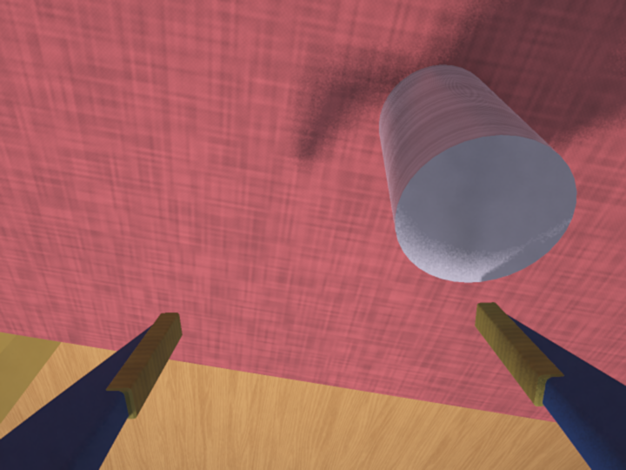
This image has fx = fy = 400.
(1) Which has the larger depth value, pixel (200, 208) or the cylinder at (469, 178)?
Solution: pixel (200, 208)
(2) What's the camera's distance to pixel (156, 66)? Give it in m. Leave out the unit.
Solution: 0.171
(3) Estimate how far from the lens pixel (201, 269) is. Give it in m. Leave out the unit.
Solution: 0.236
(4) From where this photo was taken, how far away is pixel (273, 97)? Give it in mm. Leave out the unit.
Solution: 175
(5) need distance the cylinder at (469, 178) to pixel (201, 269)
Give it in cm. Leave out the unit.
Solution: 17.3
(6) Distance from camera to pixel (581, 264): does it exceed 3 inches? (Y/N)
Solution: Y
